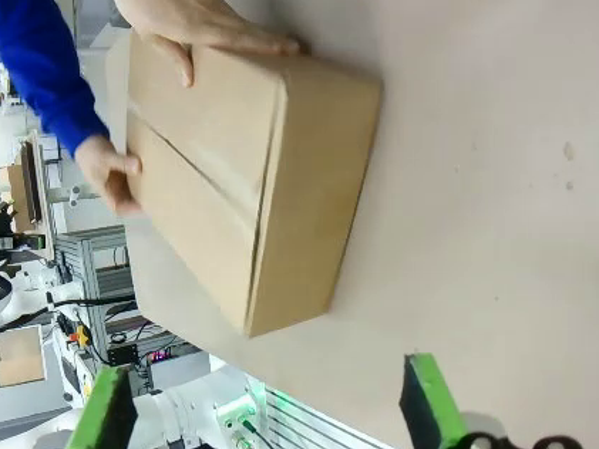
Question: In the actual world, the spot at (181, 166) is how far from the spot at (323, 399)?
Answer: Looks like 31.0 cm.

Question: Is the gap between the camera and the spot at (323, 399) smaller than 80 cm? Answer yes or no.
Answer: Yes.

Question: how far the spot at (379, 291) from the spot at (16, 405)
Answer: They're about 601.9 cm apart.

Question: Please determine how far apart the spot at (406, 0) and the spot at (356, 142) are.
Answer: ~13.0 cm

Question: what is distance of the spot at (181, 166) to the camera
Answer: 53.9 cm, roughly.

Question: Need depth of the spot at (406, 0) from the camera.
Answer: Roughly 39.4 cm from the viewpoint.

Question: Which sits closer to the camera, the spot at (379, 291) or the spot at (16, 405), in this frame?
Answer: That's the spot at (379, 291).

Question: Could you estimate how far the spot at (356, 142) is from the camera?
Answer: Its depth is about 44.3 cm.

